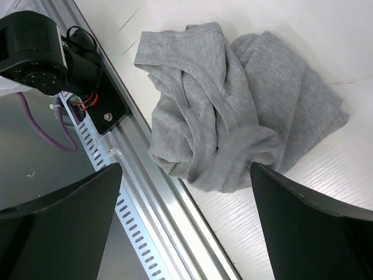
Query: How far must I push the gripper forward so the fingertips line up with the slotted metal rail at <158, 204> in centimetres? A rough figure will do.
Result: 6
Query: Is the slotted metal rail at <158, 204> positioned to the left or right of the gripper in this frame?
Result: left
